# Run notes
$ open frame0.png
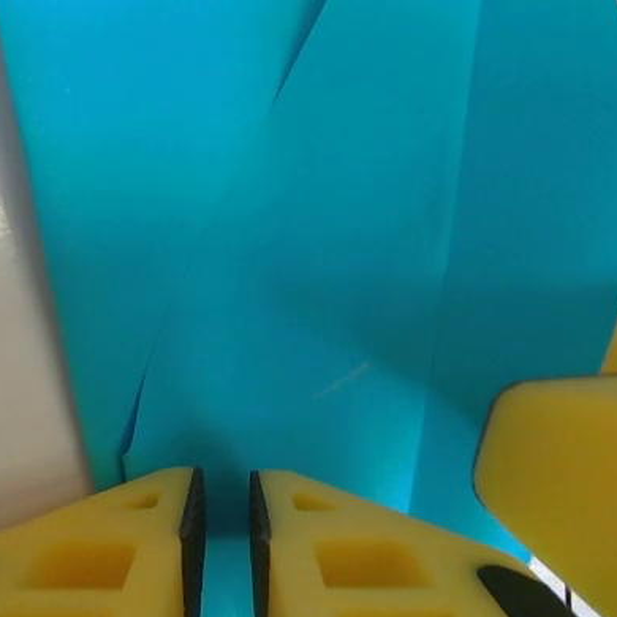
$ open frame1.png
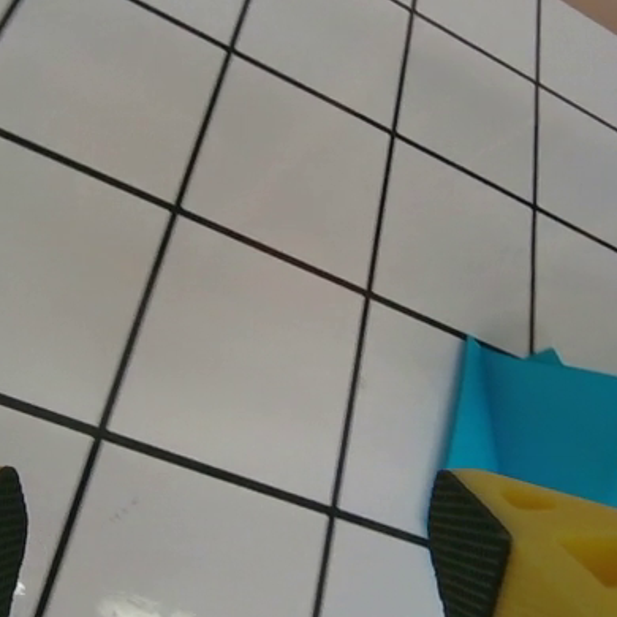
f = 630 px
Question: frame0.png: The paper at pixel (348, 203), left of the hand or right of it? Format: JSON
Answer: {"result": "right"}

